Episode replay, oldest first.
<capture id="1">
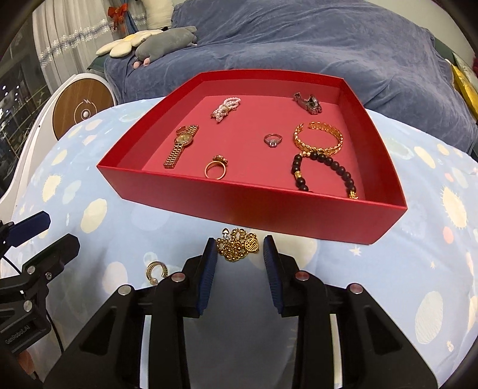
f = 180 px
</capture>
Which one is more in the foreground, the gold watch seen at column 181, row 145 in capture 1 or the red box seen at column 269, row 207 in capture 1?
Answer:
The red box sits closer.
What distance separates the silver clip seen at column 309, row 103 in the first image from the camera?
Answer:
That's 229 millimetres.
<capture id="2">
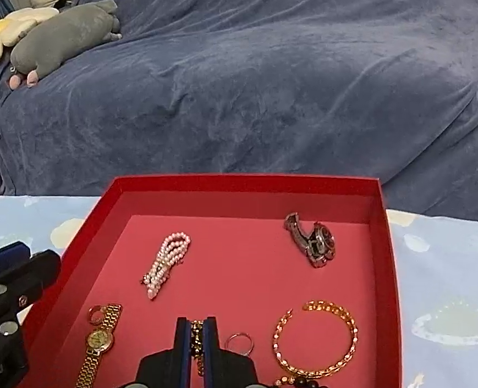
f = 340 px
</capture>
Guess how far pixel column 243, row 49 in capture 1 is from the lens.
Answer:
About 647 millimetres.
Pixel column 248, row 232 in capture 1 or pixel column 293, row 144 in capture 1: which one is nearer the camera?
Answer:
Going with pixel column 248, row 232 in capture 1.
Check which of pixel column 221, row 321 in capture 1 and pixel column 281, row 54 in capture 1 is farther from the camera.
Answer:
pixel column 281, row 54 in capture 1
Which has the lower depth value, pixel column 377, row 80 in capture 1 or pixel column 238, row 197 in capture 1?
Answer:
I'd say pixel column 238, row 197 in capture 1.
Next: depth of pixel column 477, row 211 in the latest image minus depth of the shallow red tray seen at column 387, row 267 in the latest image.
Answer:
Pixel column 477, row 211 in the latest image is 436 millimetres farther back.
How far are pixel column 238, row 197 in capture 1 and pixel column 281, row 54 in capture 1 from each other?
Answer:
My estimate is 748 millimetres.
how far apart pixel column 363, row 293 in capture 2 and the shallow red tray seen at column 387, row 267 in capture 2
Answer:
The distance is about 41 millimetres.
